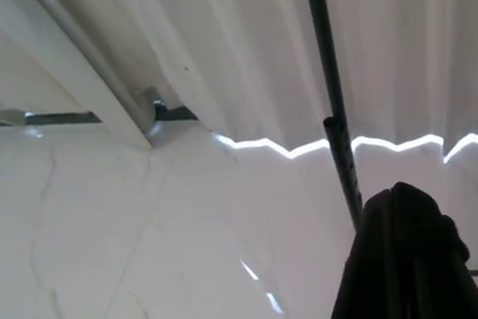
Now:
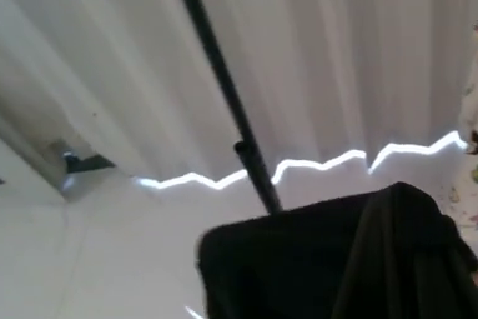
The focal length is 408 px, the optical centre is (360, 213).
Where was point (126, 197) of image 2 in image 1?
[204, 151]
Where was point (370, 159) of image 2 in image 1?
[447, 147]
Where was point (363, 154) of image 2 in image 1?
[441, 141]
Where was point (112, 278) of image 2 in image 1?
[183, 227]
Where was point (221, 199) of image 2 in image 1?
[291, 168]
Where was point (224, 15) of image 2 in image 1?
out of view
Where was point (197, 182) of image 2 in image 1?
[270, 147]
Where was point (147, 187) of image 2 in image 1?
[224, 144]
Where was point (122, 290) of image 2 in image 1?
[191, 240]
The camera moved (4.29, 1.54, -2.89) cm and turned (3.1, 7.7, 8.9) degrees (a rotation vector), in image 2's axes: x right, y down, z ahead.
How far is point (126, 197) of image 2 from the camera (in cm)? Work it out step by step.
In image 1: (204, 151)
Lens distortion: small
With the camera's turn undone = (204, 151) rotated by (-3.1, -7.7, -8.9) degrees = (132, 201)
Parallax in x = 132 - 126 = 6 px, too small to triangulate
Depth ≈ 149.5 cm
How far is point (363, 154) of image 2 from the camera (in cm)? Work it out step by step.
In image 1: (441, 141)
Lens distortion: small
With the camera's turn undone = (441, 141) rotated by (-3.1, -7.7, -8.9) degrees = (375, 157)
Parallax in x = 375 - 363 = 12 px
Pixels from centre = 375 - 360 = 15 px
Depth = (focal length × move right - pixels from centre × move ahead) / parallax = (408 × 4.29 - 15 × (-2.89)) / 12 = (1750.32 - (-43.35)) / 12 = 1793.67 / 12 = 149.5 cm
